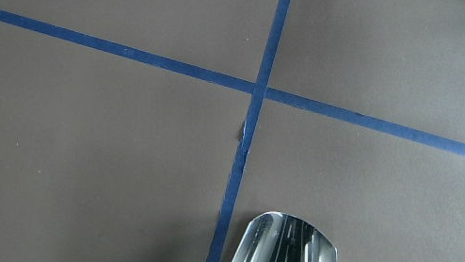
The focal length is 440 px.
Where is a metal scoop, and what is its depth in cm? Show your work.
Pixel: (283, 257)
Edge pixels: (235, 253), (336, 253)
Size in the image = 336 - 235 = 101 px
Physical size ~ 8.0 cm
Distance = focal length * physical size / size in the image = 440 * 8.0 / 101 = 34.9 cm
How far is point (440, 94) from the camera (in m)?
0.38
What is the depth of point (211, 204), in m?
0.36
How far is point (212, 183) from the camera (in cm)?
36.3
